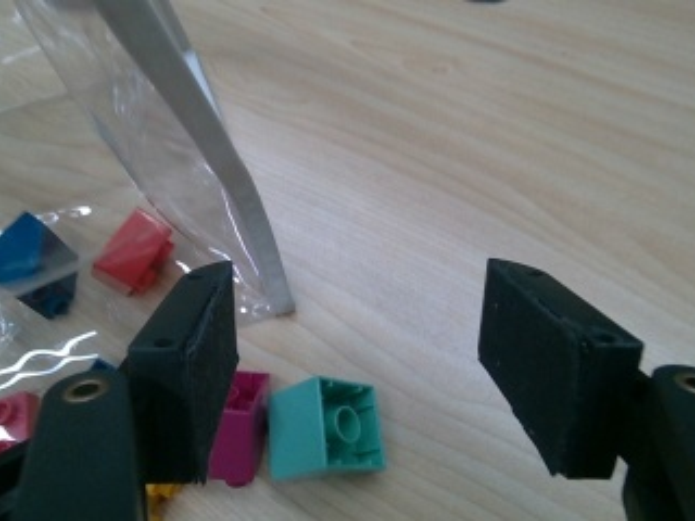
- How far would I have to move to get from the surface at (461, 326) to the teal block seen at (331, 426) in a straight line?
- 3.0 in
- Estimate the distance from the camera to the surface at (461, 326).
- 8.2 in
- Does the gap between the lens and the teal block seen at (331, 426) exceed 12 in?
- nope
- Estimate how far from the lens the surface at (470, 441) is.
- 7.3 in
- Can you tell how far the surface at (420, 200) is from the camera?
- 9.6 in
- Of the surface at (517, 74) and the surface at (27, 261), which has the smaller depth?
- the surface at (27, 261)
- Give me the range from the camera to the surface at (344, 246).
- 9.1 in
